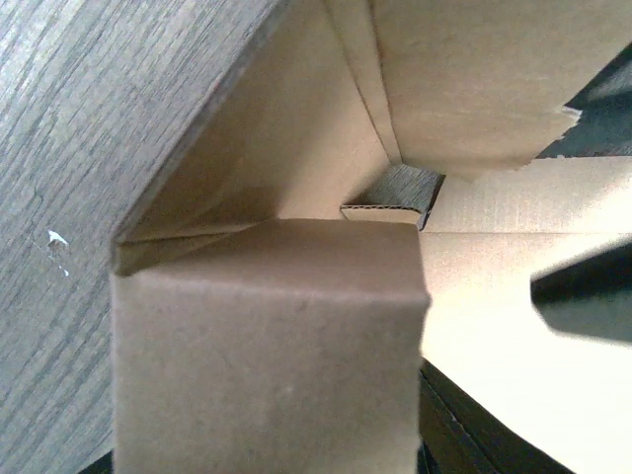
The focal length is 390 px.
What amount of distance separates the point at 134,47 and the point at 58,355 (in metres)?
0.152

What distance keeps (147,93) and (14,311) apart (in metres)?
0.128

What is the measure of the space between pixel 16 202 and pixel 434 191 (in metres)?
0.198

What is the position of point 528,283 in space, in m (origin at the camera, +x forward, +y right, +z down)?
(0.152, 0.083, 0.017)

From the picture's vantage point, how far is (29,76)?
0.596 feet

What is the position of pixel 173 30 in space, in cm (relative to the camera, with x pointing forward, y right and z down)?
(16.9, -6.5, -9.3)

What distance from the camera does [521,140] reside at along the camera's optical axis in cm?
10.1

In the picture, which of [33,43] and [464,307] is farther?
[33,43]

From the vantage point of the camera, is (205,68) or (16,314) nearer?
(205,68)

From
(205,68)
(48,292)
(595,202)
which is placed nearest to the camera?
(595,202)

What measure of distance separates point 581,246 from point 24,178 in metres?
0.250

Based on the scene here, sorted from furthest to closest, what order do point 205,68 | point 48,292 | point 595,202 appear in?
1. point 48,292
2. point 205,68
3. point 595,202

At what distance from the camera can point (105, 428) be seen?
0.188 meters

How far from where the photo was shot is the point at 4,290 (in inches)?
7.56

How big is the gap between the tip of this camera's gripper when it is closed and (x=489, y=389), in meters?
0.097

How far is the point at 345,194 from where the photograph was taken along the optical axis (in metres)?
0.133

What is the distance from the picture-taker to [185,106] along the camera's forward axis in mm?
171

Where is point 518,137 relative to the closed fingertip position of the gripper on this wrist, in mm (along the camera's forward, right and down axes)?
(4, 51, -61)

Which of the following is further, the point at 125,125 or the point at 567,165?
the point at 125,125

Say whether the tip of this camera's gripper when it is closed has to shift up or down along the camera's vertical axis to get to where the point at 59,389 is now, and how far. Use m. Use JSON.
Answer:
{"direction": "down", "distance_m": 0.040}

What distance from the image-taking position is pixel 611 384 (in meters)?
0.151

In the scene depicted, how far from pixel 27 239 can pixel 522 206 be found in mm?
227

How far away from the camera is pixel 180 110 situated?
171mm

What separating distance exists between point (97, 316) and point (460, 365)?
0.168 m

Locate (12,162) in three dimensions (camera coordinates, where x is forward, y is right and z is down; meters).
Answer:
(0.186, -0.150, -0.038)

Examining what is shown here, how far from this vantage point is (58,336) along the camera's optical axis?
0.620ft

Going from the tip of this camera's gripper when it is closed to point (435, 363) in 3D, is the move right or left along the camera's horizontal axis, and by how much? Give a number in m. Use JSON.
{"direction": "right", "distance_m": 0.048}
